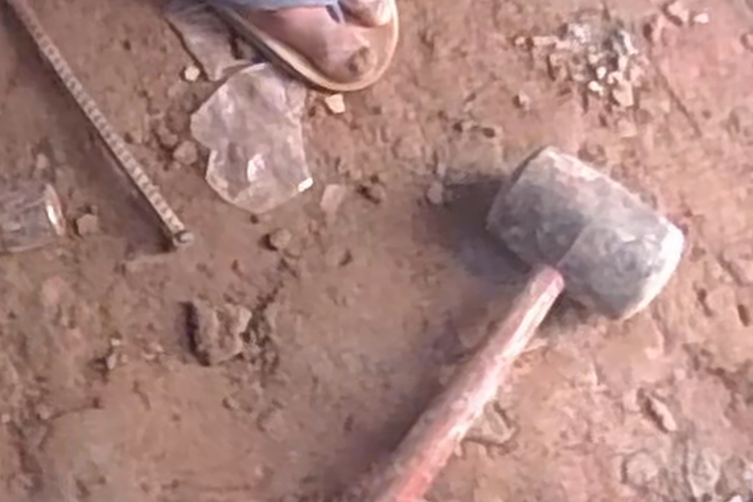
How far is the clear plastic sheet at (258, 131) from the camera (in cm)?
67.0
